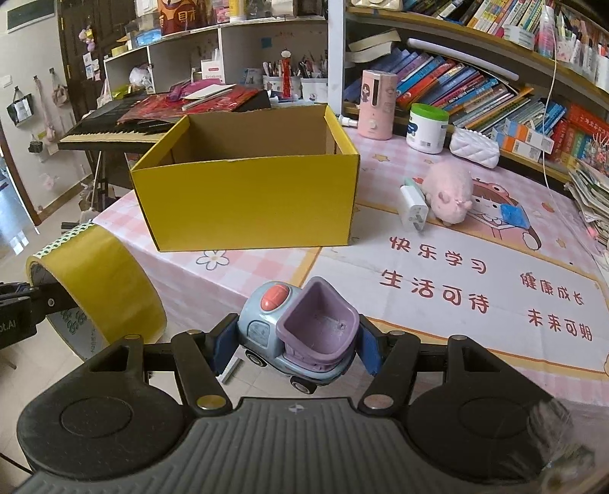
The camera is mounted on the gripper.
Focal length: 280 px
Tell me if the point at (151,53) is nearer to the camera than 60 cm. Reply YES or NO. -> NO
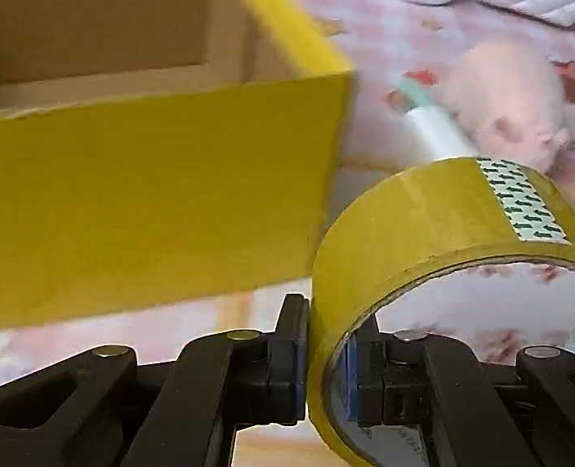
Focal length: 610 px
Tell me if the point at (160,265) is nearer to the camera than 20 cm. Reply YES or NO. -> NO
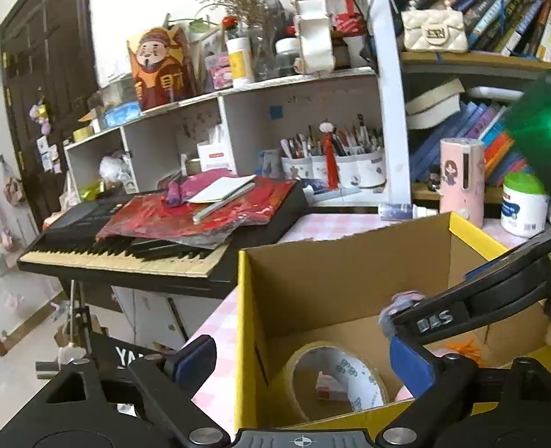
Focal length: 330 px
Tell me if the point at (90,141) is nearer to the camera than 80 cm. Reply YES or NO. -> NO
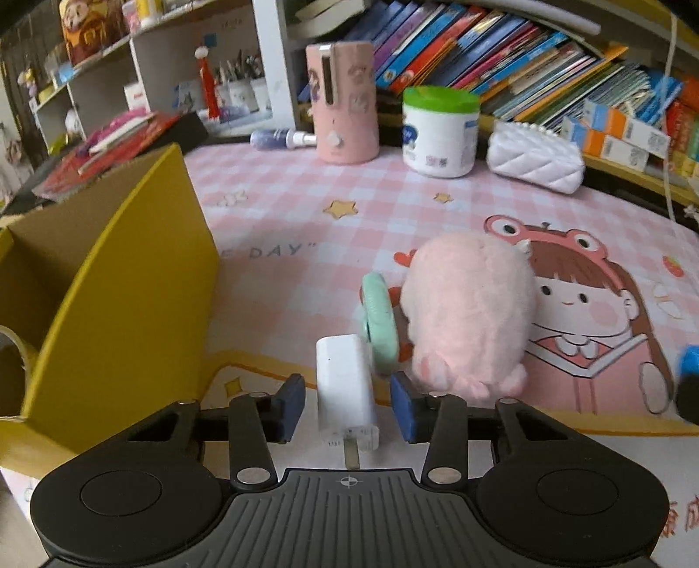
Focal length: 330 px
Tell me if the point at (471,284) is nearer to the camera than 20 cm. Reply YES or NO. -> YES
